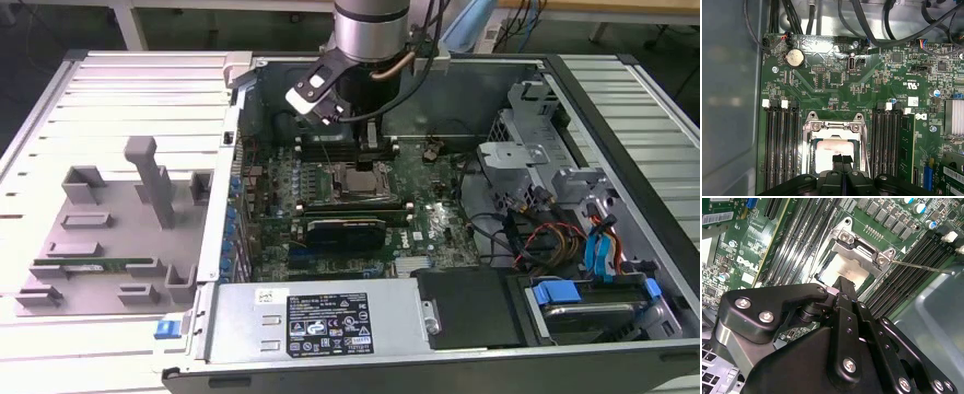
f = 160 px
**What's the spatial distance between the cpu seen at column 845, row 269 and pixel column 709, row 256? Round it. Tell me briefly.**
0.15 metres

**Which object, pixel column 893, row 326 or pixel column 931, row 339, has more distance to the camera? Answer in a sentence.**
Pixel column 931, row 339 sits farther back.

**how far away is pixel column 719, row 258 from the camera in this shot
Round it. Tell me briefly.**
Somewhere near 0.18 metres.

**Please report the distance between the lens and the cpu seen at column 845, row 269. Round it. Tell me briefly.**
0.18 metres or so.

